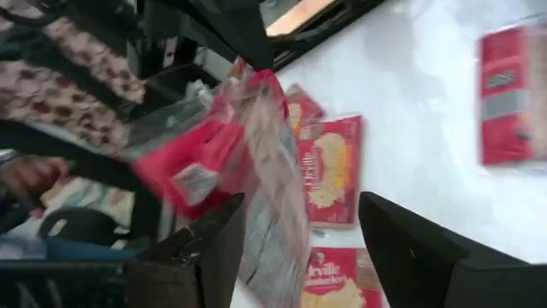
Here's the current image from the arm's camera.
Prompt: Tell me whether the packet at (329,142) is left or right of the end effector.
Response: right

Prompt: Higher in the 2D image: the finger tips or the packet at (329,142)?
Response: the packet at (329,142)

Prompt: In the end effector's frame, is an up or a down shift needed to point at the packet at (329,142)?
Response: down

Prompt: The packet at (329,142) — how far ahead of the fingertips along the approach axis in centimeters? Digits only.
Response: 30.1

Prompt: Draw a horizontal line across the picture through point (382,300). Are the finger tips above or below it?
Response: above

